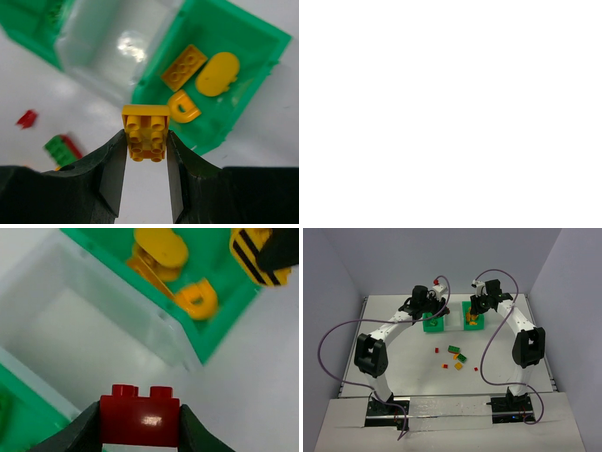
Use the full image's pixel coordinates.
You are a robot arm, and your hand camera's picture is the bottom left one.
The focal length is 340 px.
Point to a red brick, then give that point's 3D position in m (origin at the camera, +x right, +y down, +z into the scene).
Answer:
[139, 417], at (-0.004, 0.031, 0.135)

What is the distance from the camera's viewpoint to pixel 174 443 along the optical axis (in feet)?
0.44

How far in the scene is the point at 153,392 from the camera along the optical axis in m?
0.14

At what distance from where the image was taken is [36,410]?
0.842ft

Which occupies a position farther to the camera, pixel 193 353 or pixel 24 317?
pixel 24 317

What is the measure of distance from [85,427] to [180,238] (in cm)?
29.8

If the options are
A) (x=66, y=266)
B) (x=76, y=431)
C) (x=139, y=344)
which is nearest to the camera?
(x=76, y=431)

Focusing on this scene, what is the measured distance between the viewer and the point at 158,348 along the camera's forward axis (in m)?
0.34

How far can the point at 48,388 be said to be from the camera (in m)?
0.26

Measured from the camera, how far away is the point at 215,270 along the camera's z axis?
39.5 centimetres

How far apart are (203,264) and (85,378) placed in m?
0.19

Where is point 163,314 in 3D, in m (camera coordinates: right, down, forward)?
(0.011, -0.021, 0.294)

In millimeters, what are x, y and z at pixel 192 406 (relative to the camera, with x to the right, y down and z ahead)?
(45, 69, 349)

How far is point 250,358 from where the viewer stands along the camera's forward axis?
14.72 inches

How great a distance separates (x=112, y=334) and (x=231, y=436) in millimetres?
164

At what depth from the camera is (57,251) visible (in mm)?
313

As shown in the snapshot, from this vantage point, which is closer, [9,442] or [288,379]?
[9,442]

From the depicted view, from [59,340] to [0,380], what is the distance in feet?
0.33
